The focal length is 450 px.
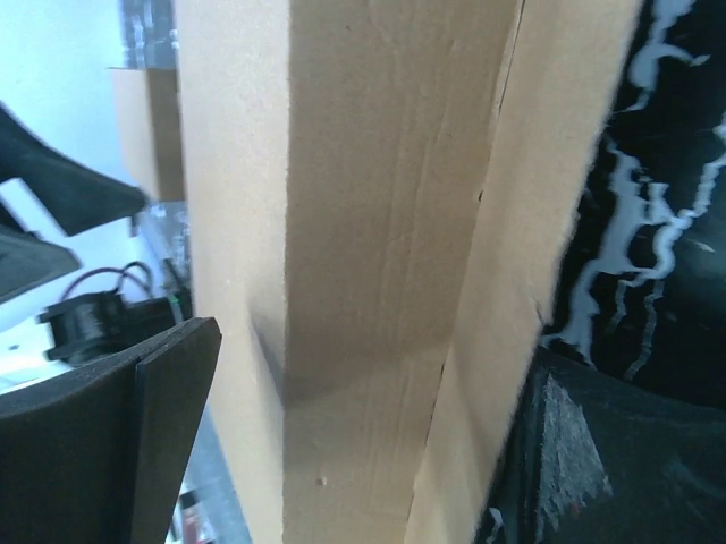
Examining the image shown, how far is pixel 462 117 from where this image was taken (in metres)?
0.102

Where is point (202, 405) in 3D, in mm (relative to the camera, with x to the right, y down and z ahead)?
(-49, 39, 136)

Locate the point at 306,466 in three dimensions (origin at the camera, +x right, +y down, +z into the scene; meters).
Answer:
(-0.017, 0.058, 0.136)

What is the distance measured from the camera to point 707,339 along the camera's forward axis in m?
0.117

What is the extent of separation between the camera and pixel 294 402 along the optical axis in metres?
0.123

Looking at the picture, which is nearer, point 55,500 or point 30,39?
point 55,500

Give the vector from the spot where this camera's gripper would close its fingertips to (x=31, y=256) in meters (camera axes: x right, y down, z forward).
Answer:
(-0.170, -0.027, 0.087)

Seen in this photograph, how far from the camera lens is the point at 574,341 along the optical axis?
148 millimetres

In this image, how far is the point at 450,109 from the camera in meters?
0.100

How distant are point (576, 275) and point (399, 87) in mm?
88

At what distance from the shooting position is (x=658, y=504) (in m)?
0.063

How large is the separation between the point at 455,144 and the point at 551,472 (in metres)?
0.074

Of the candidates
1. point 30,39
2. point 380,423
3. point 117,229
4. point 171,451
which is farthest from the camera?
point 117,229

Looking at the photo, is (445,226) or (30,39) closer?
(445,226)

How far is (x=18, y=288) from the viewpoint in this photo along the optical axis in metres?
0.244

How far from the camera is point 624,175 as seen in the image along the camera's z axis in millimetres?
126

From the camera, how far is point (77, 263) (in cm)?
24.2

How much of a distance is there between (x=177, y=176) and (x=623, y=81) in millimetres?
450

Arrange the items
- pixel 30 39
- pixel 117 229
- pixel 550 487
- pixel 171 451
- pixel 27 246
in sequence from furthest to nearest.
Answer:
pixel 117 229 → pixel 30 39 → pixel 27 246 → pixel 171 451 → pixel 550 487

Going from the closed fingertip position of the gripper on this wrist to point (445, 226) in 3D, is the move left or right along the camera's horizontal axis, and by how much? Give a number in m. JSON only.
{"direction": "right", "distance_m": 0.029}

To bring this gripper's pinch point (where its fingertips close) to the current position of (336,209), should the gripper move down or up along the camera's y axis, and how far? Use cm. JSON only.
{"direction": "up", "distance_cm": 3.2}

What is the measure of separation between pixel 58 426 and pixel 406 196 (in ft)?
0.266

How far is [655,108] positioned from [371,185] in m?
0.081

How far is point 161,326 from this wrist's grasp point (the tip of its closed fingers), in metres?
0.472

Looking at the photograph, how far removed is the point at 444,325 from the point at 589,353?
0.178ft

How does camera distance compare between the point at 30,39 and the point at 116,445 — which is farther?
the point at 30,39

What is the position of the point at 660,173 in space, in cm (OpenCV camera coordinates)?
(8.0, -2.8, 11.9)
